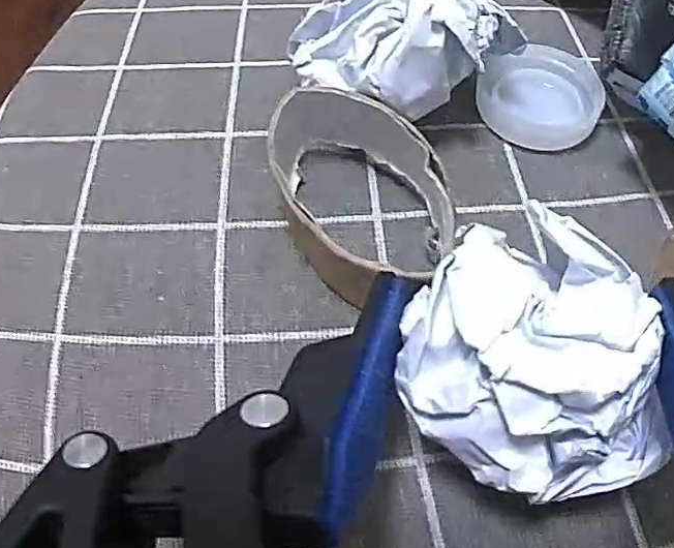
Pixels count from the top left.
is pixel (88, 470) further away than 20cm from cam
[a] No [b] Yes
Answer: a
